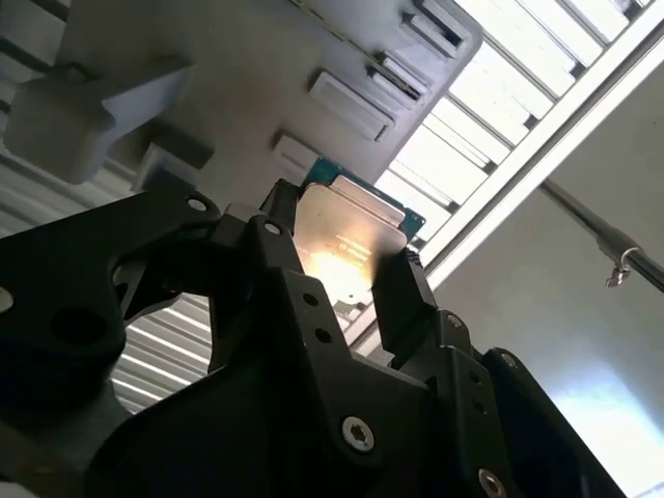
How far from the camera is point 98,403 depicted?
0.206ft

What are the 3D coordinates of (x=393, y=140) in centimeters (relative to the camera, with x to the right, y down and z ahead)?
(4.3, -7.4, 28.2)

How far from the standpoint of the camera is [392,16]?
245 mm

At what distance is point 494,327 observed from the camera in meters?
1.499

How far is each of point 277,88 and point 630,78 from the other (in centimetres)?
23.2

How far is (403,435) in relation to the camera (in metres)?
0.074

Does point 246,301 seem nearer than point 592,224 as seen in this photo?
Yes

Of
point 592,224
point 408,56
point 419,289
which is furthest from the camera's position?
point 592,224

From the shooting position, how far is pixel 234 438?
0.062 m

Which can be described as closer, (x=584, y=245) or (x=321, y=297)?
(x=321, y=297)

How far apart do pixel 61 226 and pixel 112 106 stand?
4.07 inches

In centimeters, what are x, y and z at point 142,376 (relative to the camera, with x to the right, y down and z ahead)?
(-19.2, 13.0, 41.4)

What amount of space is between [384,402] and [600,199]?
55.96 inches

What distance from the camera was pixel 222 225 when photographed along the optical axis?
0.109 metres

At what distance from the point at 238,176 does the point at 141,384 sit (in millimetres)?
262

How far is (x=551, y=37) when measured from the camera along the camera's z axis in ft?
0.847

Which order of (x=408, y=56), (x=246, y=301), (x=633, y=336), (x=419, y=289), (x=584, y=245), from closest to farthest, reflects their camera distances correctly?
(x=246, y=301), (x=419, y=289), (x=408, y=56), (x=584, y=245), (x=633, y=336)

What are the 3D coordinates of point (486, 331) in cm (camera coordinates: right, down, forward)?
(57.1, 30.7, 150.9)

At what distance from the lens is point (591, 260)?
4.413 feet

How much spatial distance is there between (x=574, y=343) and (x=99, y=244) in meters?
1.796

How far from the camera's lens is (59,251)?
0.071 m

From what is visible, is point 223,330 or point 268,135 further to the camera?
point 268,135

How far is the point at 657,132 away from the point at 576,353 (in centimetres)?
85.5
